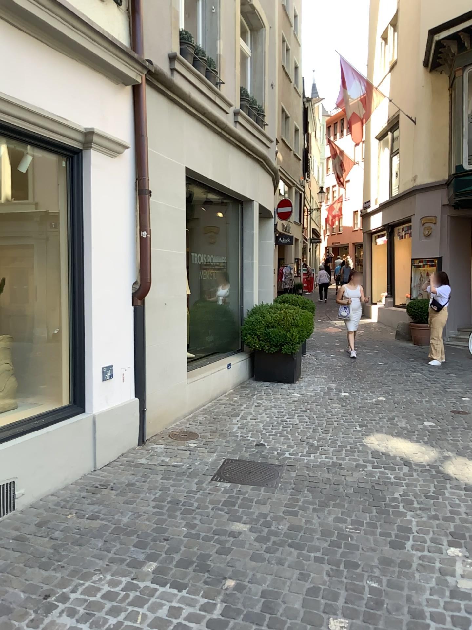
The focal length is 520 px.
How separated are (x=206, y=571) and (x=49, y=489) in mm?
1465

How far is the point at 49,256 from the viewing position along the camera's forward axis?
15.0 ft

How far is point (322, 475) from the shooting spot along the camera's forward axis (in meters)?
4.12

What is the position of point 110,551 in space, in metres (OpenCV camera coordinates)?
(-0.71, 1.33, 2.93)

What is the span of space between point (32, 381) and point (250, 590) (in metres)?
2.90

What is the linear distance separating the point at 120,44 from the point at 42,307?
227cm

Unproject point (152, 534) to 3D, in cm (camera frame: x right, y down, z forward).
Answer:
(-51, 132, 313)

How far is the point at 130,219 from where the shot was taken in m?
4.64

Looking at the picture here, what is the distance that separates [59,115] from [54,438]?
88.6 inches

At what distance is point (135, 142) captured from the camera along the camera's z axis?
4598 mm

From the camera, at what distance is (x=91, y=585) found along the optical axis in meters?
2.62

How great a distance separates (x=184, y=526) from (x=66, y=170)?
2784 mm

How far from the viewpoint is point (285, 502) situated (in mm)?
3617

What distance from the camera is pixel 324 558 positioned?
2.92 metres

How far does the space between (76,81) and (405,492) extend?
152 inches

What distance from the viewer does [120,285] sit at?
4.52 meters

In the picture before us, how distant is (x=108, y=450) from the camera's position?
14.2ft

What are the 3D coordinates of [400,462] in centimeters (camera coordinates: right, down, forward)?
(138, 126, 441)
